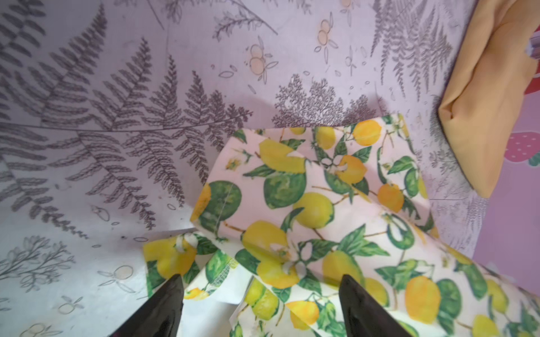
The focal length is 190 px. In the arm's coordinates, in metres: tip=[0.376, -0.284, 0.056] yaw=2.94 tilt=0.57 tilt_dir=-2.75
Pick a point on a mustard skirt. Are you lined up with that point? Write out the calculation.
Mustard skirt: pixel (481, 102)
Spot straight below the gripper: (255, 277)
Gap right in the picture ≈ 0.289 m
Gap up in the picture ≈ 0.110 m
Picture right, in the arm's axes = (cos(yaw), sin(yaw)) = (cos(2.94), sin(2.94)) = (-0.980, 0.200)
Picture up, in the arm's axes = (-sin(yaw), cos(yaw)) = (-0.200, -0.980)
Move = gap right * picture right + gap up * picture up = 0.289 * (-0.980, 0.200) + 0.110 * (-0.200, -0.980) = (-0.305, -0.050) m
Target = tip + move = (0.376, -0.284) + (-0.305, -0.050) = (0.071, -0.334) m
Length of the move = sqrt((-0.305)^2 + (-0.050)^2) = 0.309 m
Lined up (within 0.02 m)? 0.309 >= 0.02, so no
